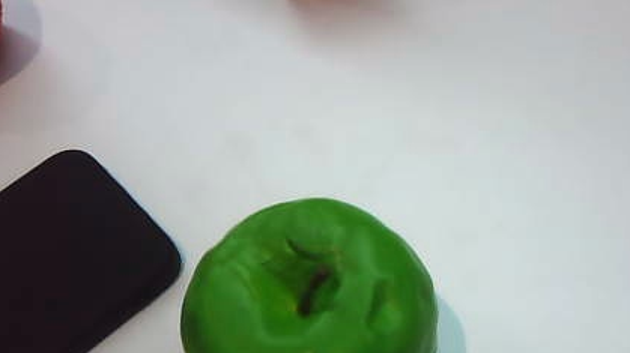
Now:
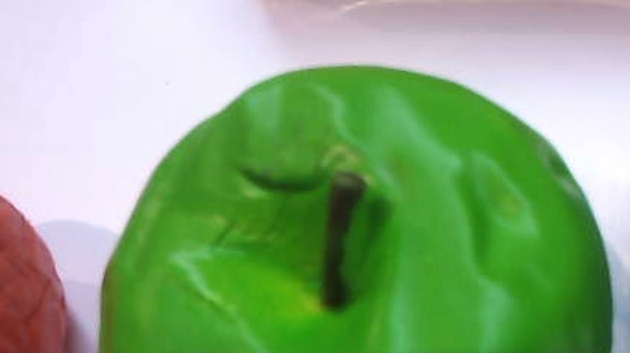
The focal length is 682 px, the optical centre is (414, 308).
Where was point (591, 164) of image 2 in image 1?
out of view
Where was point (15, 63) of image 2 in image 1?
out of view
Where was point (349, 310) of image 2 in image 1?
moved
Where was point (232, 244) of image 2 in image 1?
moved
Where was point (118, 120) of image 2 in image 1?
out of view
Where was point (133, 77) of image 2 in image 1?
out of view
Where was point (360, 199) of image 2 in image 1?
moved
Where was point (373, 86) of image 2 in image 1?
moved
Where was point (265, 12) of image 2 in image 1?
out of view
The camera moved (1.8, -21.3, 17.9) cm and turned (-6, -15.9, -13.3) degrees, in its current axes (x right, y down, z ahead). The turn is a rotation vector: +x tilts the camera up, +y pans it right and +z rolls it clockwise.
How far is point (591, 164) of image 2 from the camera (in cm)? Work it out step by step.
Match in image 1: out of view, so can't triangulate
Depth ≈ 16.1 cm
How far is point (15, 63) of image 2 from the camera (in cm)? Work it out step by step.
Match in image 1: out of view, so can't triangulate
Depth ≈ 21.2 cm
